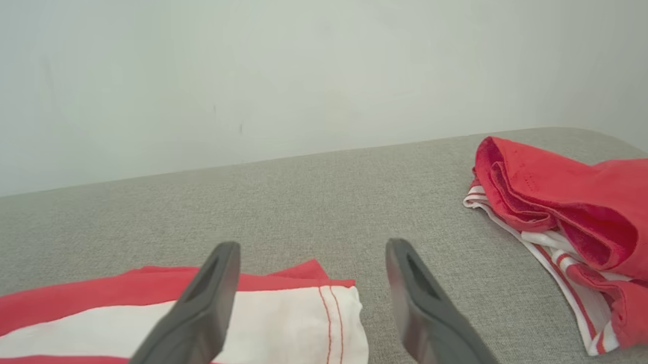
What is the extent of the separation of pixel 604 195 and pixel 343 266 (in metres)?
0.17

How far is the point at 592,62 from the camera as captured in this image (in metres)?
0.58

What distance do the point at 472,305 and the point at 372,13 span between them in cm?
46.2

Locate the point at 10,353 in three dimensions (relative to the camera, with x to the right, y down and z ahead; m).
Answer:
(-0.136, 0.073, 0.144)

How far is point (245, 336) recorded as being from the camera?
0.15 metres

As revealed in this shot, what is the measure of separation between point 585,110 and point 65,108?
0.84m

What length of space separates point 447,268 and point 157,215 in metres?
0.27

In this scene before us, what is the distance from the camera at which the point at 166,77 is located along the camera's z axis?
1.928 feet

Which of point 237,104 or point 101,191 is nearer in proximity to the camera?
point 101,191

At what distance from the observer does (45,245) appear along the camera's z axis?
323 mm

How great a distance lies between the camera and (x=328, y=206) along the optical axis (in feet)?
1.07

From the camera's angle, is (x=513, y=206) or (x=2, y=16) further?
(x=2, y=16)

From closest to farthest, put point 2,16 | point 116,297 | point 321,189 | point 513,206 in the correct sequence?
1. point 116,297
2. point 513,206
3. point 321,189
4. point 2,16

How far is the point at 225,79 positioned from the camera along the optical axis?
0.59m

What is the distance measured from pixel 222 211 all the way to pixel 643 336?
0.31 metres

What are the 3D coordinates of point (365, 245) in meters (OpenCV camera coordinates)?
(0.032, 0.048, 0.269)

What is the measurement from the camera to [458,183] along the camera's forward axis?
33.9 centimetres

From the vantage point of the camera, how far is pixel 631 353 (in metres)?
0.17

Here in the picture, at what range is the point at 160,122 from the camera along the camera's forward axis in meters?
0.61

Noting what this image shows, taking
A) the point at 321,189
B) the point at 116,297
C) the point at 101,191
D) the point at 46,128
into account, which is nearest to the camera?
the point at 116,297

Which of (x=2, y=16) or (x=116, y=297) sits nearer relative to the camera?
(x=116, y=297)

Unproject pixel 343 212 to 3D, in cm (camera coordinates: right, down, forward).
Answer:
(1.7, 2.7, 31.3)

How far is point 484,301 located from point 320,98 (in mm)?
451
